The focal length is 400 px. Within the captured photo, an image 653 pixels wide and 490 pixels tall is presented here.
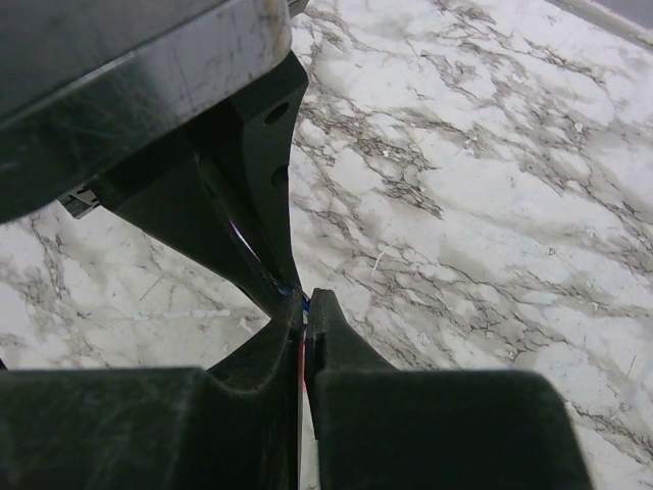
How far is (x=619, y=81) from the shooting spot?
0.439m

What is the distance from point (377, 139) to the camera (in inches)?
16.83

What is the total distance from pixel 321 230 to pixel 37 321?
0.281m

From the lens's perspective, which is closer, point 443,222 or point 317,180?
point 443,222

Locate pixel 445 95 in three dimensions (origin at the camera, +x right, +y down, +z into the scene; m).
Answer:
(0.130, -0.168, 0.445)

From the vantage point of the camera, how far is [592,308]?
34.5 centimetres

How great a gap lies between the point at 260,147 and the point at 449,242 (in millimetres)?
301

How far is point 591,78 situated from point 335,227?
0.337 metres

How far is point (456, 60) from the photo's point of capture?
0.464 m

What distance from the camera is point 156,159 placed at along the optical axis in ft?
0.276

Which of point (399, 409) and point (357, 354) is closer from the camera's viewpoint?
point (399, 409)

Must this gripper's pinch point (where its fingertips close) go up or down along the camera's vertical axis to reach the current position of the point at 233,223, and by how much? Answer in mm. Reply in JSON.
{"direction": "up", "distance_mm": 26}

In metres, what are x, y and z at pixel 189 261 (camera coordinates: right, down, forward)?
(-0.134, 0.014, 0.387)

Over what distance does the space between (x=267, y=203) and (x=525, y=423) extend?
11.2 cm

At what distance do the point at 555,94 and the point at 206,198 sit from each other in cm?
45.9

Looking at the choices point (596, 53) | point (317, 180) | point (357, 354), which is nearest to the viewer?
point (357, 354)

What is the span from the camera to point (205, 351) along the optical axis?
1.155ft

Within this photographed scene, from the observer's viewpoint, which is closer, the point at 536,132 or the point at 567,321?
the point at 567,321

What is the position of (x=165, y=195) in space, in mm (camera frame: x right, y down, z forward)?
(-38, -12, 93)

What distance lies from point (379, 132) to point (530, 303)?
8.92 inches

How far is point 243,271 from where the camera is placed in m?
0.145

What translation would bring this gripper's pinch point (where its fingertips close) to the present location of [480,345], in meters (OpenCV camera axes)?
(0.136, 0.065, 0.190)

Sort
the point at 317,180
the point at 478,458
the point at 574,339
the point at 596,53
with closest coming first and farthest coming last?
the point at 478,458 < the point at 574,339 < the point at 317,180 < the point at 596,53

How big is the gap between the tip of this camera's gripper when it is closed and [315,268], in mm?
226

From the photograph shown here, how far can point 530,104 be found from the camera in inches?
17.06

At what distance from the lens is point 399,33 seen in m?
0.487

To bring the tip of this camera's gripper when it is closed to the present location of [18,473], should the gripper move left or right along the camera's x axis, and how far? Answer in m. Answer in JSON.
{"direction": "left", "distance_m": 0.016}
